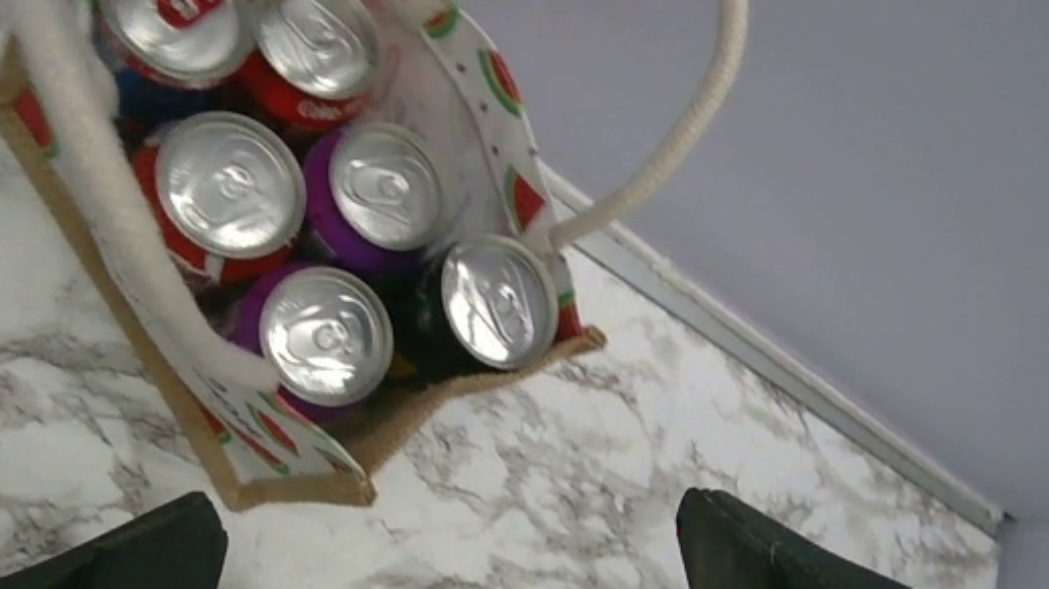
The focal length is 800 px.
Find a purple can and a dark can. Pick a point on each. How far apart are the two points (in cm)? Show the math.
Purple can: at (371, 175), depth ≈ 32.4 cm
Dark can: at (478, 312), depth ≈ 31.1 cm
Difference in the image plane ≈ 7.3 cm
Depth difference = 32.4 − 31.1 = 1.3 cm
Distance = √(difference in the image plane² + depth difference²) = √(7.3² + 1.3²) = 7.4 cm
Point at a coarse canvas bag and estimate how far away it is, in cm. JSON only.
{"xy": [444, 86], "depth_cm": 34.4}
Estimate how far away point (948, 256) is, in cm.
48.6
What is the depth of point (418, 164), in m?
0.338
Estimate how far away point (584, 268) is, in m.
0.535
